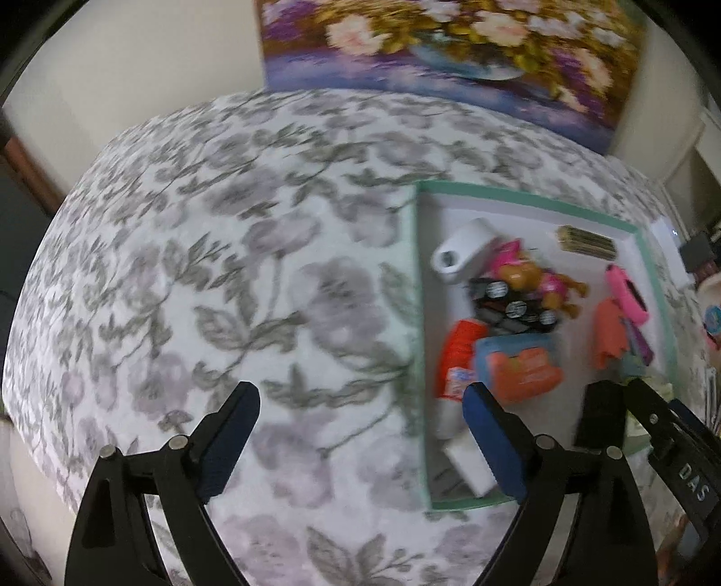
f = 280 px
Estimate depth: pixel [278, 527]. Report lengths in centimetres. Roughly is fine.
14 centimeters

Where along the depth axis is pixel [349, 287], counting from the camera? Report lengths in centimetres. Roughly is fine.
20 centimeters

Estimate the distance from the camera to pixel [257, 374]. Report lengths in centimetres. Roughly is fine.
18 centimeters

For this image, is pixel [349, 419] less than 31 centimeters away from the camera?
Yes

For this image, determine the depth of pixel [415, 504]. Report lengths in centimetres. Roughly is fine.
14 centimeters

